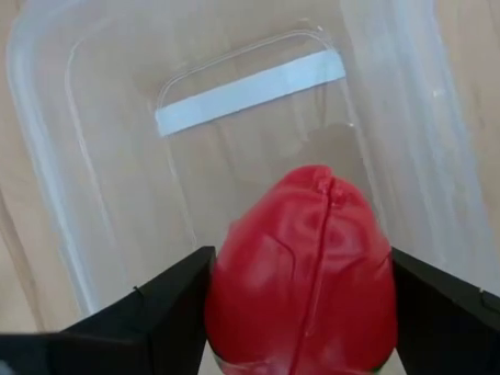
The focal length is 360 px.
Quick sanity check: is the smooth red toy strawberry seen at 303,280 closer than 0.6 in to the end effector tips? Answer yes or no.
no
